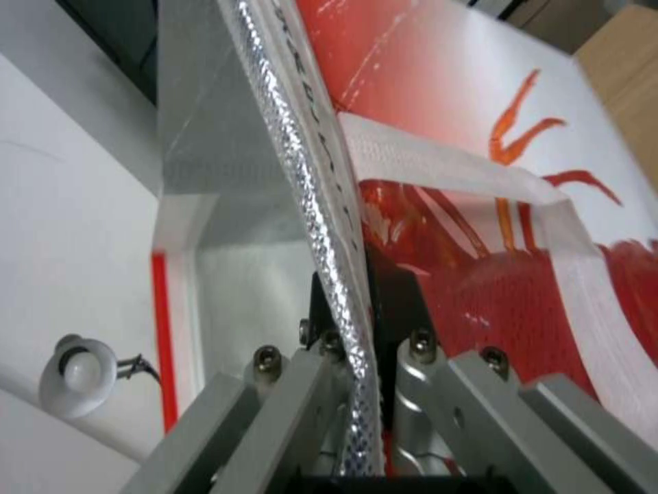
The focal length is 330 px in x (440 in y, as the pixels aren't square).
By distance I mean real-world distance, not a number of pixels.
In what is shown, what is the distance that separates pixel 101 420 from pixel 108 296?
0.494 metres

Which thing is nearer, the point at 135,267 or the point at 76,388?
the point at 76,388

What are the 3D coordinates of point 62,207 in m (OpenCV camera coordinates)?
(-0.625, -0.077, 0.779)

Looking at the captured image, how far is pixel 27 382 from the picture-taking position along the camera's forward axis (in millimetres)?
1113

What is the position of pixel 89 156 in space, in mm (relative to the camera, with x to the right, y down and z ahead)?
(-522, -155, 724)

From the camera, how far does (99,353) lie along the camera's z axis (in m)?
0.644

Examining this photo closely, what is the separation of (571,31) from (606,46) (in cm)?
165.6

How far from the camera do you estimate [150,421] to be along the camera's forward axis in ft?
3.843

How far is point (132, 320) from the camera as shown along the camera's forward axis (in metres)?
0.941

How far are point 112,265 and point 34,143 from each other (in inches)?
10.16

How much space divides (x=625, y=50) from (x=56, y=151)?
1068 millimetres

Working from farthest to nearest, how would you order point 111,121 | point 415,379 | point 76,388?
point 111,121, point 76,388, point 415,379

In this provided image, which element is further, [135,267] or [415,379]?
[135,267]

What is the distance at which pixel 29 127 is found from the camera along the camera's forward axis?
27.37 inches

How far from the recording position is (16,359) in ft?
3.460

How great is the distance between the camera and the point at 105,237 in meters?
0.813

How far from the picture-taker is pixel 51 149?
717 millimetres
